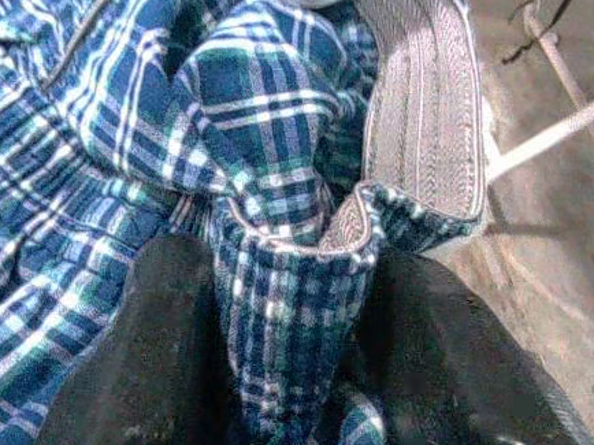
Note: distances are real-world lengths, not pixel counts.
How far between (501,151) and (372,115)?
1.00 meters

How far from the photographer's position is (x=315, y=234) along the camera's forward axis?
0.286 feet

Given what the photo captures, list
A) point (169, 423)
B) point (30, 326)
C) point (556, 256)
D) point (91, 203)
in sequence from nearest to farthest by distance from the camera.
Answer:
point (169, 423), point (30, 326), point (91, 203), point (556, 256)

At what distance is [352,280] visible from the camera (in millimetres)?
69

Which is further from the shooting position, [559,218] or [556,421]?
[559,218]

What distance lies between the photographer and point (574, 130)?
2.687 ft

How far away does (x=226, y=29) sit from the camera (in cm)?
10.4

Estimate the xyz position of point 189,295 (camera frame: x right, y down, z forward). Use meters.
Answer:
(-0.013, 0.009, 0.068)

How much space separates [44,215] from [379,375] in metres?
0.07

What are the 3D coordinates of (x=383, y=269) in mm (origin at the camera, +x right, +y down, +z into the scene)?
(13, 7, 87)

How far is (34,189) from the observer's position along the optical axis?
11.4 centimetres

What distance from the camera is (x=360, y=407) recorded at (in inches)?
3.16

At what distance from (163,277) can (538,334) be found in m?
0.94

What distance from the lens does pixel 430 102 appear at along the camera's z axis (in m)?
0.14

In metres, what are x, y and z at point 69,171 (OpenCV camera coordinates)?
(-0.049, -0.011, 0.117)

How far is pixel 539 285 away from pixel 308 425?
96.2 cm

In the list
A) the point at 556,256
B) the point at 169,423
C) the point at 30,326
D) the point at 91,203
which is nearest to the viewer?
the point at 169,423

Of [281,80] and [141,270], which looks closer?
[141,270]

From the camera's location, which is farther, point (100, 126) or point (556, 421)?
point (100, 126)

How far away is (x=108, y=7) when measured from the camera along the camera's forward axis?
0.389 feet

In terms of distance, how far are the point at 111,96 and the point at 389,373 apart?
0.225ft

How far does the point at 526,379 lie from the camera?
0.07 meters
